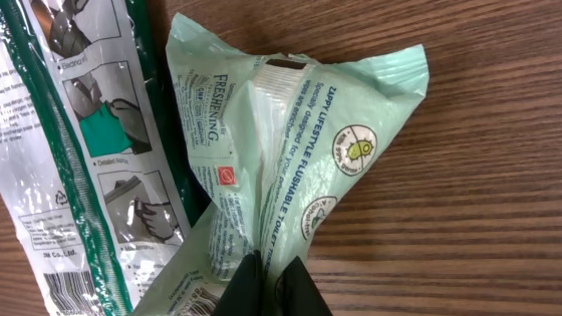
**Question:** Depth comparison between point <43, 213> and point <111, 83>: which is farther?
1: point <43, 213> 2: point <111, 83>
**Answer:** 1

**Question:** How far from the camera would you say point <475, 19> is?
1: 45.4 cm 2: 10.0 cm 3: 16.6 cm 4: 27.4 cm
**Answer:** 2

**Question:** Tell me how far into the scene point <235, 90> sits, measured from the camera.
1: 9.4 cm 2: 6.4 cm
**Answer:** 1

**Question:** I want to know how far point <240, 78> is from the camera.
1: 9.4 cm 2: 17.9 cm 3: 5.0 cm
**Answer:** 1

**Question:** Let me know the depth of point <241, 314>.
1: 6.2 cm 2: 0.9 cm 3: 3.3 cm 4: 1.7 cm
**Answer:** 1

